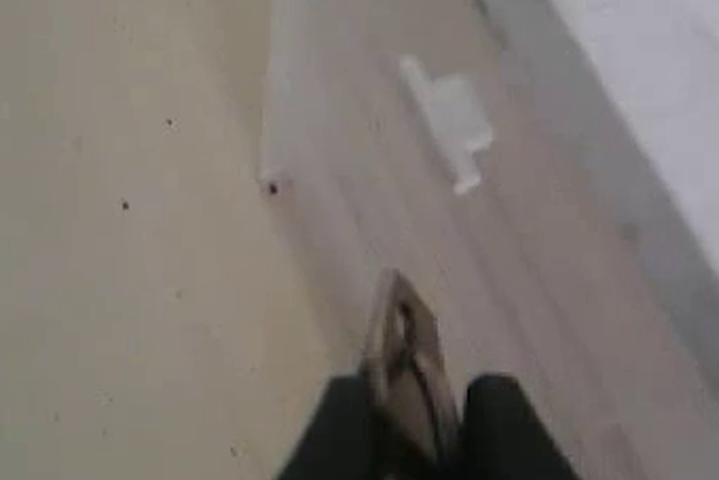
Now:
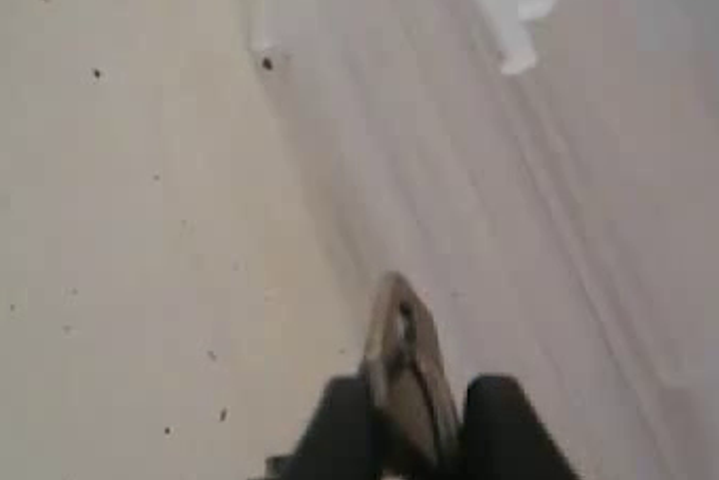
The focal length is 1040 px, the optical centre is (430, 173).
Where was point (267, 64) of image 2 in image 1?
[273, 189]
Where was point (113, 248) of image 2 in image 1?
[143, 359]
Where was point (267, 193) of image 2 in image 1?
[276, 304]
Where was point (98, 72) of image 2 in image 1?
[125, 206]
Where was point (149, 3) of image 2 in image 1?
[167, 144]
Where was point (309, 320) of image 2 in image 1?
hidden
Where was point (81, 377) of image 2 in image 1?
[118, 476]
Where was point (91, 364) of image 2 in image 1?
[127, 464]
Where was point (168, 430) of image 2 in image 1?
out of view
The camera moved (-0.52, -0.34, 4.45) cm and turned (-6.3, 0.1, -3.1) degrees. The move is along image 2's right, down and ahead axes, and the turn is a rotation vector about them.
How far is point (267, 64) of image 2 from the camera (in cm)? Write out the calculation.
In image 1: (273, 189)
Lens distortion: small
With the camera's turn undone = (273, 189) rotated by (6.3, -0.1, 3.1) degrees = (273, 66)
Disparity in x = 273 - 267 = 6 px, too small to triangulate
Depth by eye ≈ 32.1 cm
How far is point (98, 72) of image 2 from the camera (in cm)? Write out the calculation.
In image 1: (125, 206)
Lens distortion: small
With the camera's turn undone = (125, 206) rotated by (6.3, -0.1, 3.1) degrees = (124, 75)
Disparity in x = 124 - 98 = 26 px
Pixels from centre = 124 - 430 = -306 px
Depth = (focal length · move right - pixels from centre · move ahead) / disparity = (1040 · (-0.52) - (-306) · 4.45) / 26 = (-540.8 - (-1361.7)) / 26 = 820.9 / 26 = 31.6 cm
